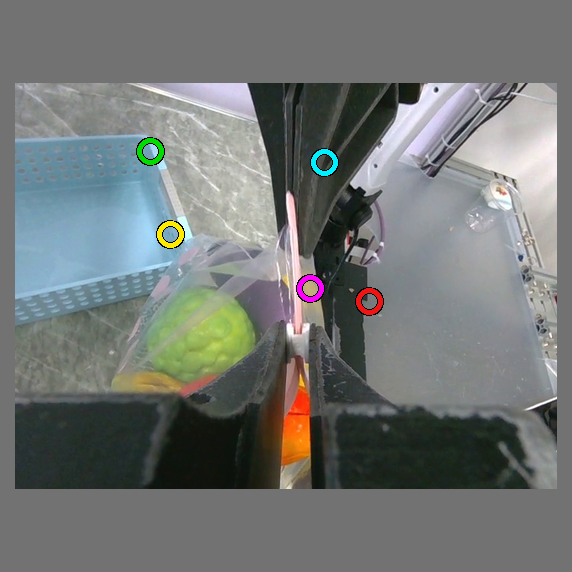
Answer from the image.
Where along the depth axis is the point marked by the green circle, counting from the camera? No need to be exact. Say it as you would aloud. Five hundred twenty millimetres
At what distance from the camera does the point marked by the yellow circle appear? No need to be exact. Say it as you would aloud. Five hundred eighteen millimetres
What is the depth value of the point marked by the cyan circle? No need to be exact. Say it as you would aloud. One hundred thirty-seven millimetres
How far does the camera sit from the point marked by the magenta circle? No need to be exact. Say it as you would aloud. One hundred fifty-eight millimetres
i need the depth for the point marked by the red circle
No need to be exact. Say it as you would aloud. Five hundred ninety-nine millimetres
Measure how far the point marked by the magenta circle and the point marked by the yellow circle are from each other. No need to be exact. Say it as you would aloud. Four hundred four millimetres
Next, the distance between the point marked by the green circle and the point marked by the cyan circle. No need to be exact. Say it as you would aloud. Four hundred fifty-four millimetres
